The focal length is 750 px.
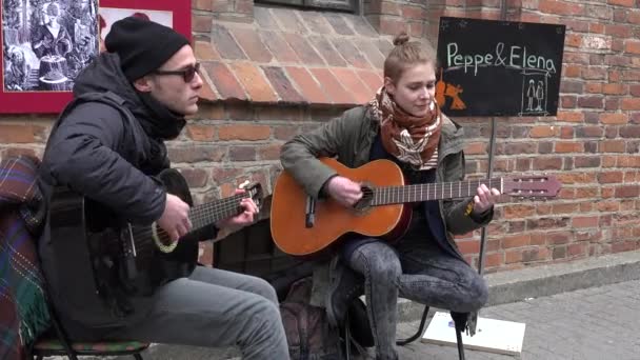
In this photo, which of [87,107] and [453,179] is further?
[453,179]

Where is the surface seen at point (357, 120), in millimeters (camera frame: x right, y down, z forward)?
(167, -266, 3336)

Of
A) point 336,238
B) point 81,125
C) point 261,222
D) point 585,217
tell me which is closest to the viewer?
point 81,125

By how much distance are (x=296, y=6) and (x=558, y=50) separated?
1.46 metres

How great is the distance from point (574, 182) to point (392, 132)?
230 centimetres

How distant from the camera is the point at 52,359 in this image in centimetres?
314

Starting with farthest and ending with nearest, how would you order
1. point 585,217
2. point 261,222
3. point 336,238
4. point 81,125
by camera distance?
point 585,217
point 261,222
point 336,238
point 81,125

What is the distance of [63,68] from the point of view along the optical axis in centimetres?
309

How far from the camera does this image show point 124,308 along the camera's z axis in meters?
2.18

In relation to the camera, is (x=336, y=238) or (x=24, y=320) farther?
(x=336, y=238)

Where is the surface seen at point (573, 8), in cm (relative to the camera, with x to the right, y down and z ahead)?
(162, -110, 477)

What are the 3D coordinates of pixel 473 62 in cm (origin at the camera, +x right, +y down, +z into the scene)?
(76, -58, 369)

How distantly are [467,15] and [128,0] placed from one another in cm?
217

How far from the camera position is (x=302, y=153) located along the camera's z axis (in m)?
3.29

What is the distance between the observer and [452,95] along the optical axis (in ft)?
12.2

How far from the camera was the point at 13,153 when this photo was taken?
9.89 feet

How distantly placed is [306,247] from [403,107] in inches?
29.2

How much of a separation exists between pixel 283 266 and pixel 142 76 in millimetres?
2210

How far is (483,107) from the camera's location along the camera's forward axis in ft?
12.3

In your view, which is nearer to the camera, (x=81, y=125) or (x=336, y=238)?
(x=81, y=125)

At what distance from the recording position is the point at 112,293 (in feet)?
6.98

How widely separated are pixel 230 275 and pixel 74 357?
0.63 metres

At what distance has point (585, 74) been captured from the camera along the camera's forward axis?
16.1ft
